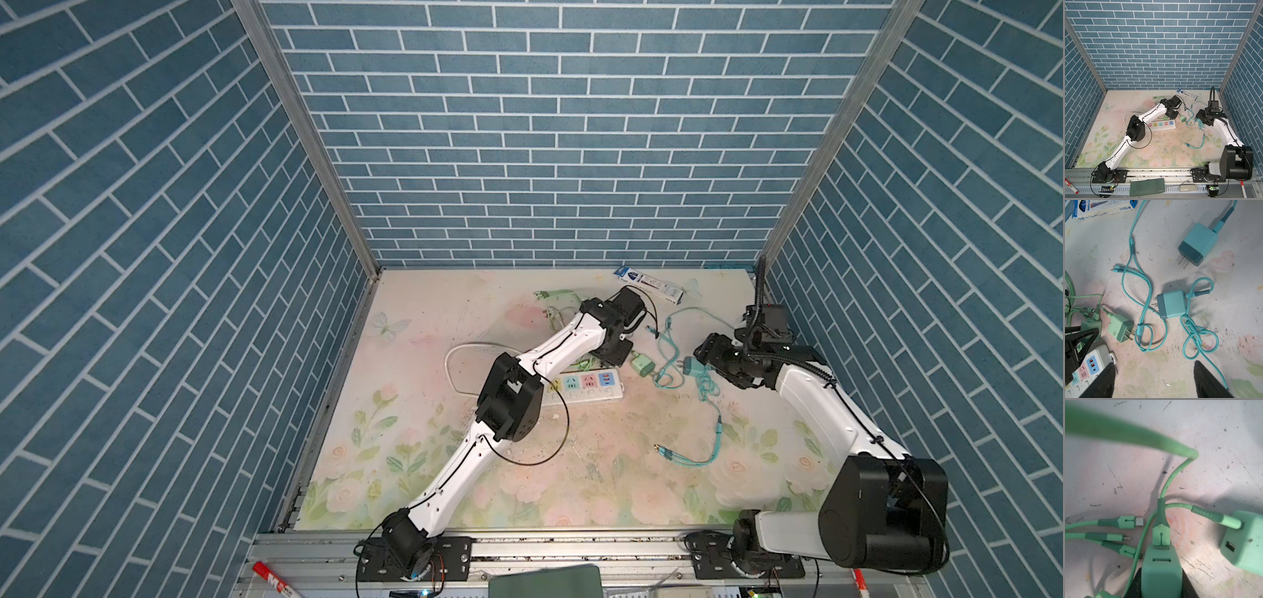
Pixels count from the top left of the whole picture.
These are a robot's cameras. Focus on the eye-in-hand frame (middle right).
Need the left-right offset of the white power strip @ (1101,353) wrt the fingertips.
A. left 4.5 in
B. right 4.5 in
A. left 4.5 in

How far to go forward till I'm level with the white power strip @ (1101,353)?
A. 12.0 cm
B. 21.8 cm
A. 12.0 cm

